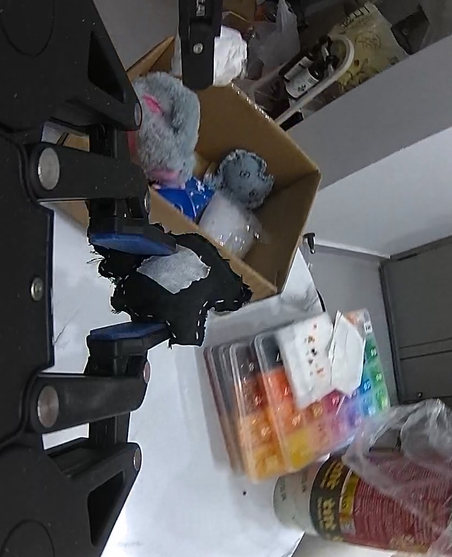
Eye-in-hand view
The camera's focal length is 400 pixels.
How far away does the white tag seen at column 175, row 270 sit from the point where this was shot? 132 mm
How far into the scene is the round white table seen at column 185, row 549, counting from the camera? 306 mm
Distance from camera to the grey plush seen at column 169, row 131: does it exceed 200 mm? Yes
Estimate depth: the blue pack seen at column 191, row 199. 372 mm
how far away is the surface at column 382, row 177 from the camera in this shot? 1053 mm
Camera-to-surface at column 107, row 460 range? 77 mm
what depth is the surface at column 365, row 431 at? 320 mm
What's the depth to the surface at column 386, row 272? 1911 mm
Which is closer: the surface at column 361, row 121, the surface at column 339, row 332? The surface at column 339, row 332
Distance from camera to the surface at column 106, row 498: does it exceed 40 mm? Yes
